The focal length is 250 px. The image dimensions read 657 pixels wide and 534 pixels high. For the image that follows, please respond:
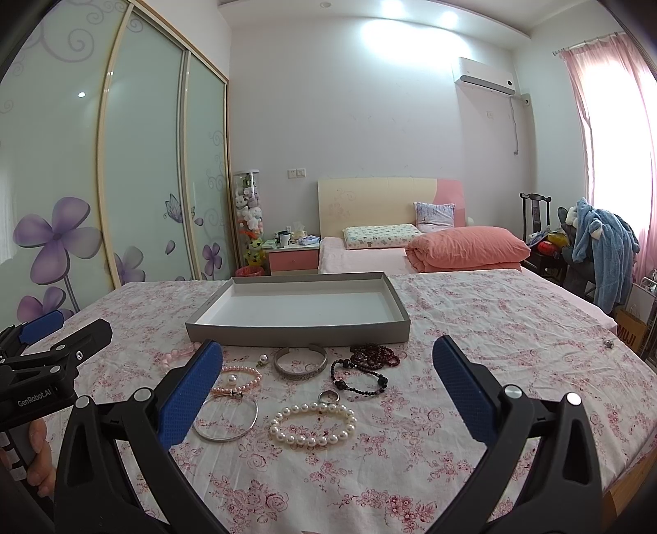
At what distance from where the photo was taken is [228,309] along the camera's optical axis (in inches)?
17.81

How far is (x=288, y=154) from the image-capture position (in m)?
2.279

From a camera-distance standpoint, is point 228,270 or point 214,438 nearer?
point 214,438

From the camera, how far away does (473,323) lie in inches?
13.79

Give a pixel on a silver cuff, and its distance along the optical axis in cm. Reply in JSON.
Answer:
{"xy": [300, 363], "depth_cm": 30.2}

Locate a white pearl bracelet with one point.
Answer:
[312,423]

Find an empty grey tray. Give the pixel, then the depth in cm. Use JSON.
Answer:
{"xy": [295, 331], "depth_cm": 32.3}

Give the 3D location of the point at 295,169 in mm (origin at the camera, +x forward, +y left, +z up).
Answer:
(2322, 321, 942)

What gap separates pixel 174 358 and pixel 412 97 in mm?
2810

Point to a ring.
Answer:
[329, 396]

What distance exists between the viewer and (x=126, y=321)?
0.396 m

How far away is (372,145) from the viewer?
2.250m

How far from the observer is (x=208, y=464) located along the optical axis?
15.1 centimetres

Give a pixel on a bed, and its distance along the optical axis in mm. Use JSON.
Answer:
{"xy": [369, 260], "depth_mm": 1715}

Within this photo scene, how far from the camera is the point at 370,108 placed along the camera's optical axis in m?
2.136

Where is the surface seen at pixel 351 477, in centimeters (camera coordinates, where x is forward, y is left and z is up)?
(14.8, -1.9, -16.6)

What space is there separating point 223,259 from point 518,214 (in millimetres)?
3318

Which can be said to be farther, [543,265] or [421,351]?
[543,265]

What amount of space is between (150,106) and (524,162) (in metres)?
3.699

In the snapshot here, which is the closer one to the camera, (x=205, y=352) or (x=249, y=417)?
(x=205, y=352)

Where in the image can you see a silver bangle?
(225, 419)

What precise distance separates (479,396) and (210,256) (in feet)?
6.970

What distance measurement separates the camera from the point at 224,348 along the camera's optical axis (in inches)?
13.11
